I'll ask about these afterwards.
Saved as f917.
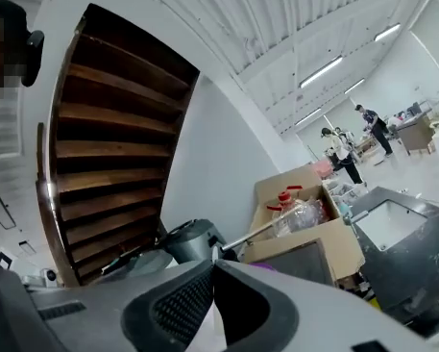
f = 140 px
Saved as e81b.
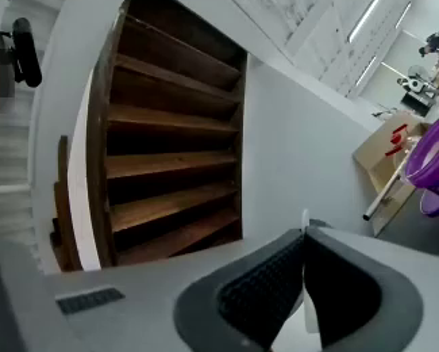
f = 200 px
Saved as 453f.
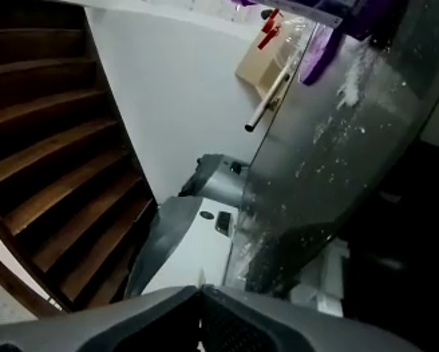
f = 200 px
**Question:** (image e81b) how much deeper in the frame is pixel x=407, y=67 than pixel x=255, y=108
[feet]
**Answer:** 3.0

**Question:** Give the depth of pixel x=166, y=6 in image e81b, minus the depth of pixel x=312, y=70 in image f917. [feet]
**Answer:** -4.8

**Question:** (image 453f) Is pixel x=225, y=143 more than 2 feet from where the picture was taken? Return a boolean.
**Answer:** true

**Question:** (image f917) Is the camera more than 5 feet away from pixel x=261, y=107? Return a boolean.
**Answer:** true

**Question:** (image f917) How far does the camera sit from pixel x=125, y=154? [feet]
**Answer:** 3.8

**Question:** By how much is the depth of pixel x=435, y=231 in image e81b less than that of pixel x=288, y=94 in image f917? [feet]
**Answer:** 9.5

